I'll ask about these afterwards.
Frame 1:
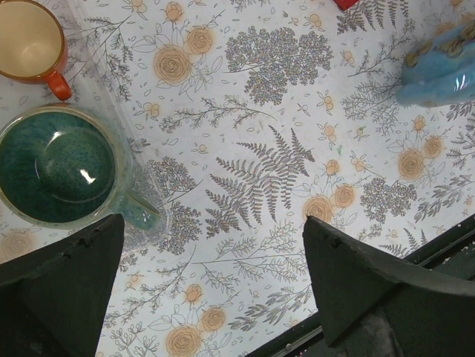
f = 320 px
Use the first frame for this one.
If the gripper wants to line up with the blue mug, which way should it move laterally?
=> Right.
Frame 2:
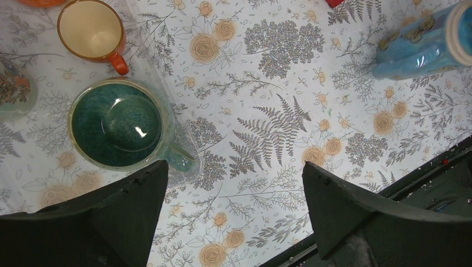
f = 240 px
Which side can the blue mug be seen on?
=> Right.
